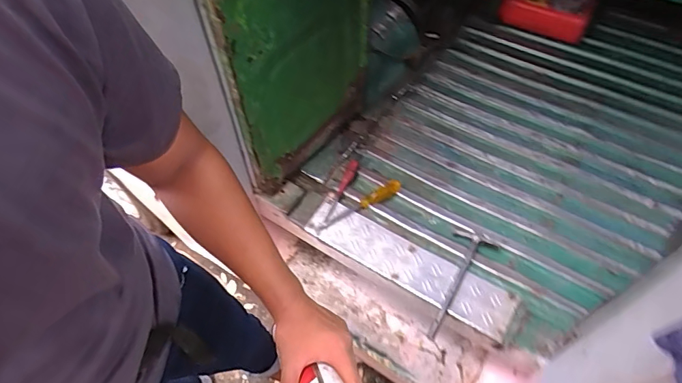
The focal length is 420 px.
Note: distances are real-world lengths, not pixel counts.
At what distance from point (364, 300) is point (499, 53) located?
811 millimetres

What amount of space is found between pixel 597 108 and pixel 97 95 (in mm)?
1205

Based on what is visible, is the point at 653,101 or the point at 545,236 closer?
the point at 545,236

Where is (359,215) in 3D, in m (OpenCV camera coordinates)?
(0.041, 0.053, 0.954)

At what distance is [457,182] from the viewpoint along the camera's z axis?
1004 mm

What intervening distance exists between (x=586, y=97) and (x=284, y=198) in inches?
33.57

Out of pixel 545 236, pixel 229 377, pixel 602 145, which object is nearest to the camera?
pixel 545 236

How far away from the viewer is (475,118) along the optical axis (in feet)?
3.642

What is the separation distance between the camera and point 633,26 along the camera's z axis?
48.34 inches

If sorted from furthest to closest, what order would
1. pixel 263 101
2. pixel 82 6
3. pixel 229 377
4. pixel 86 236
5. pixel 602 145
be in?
pixel 229 377 > pixel 602 145 > pixel 263 101 > pixel 86 236 > pixel 82 6

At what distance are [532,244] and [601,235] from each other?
156mm

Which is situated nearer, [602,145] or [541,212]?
[541,212]

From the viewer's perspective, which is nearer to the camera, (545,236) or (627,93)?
(545,236)

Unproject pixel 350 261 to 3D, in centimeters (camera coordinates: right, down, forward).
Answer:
(2.0, 15.3, 92.5)

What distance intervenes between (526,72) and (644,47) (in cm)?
33.6

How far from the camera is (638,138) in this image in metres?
1.053

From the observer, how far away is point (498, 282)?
33.65 inches

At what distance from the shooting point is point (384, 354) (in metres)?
0.972

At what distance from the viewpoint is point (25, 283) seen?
0.223 m

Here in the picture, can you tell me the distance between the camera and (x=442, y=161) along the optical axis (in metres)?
1.034

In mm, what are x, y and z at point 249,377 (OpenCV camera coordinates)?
(-262, 536, 1211)

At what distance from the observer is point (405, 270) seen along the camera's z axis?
88.2 cm

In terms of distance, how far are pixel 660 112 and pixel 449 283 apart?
766 mm
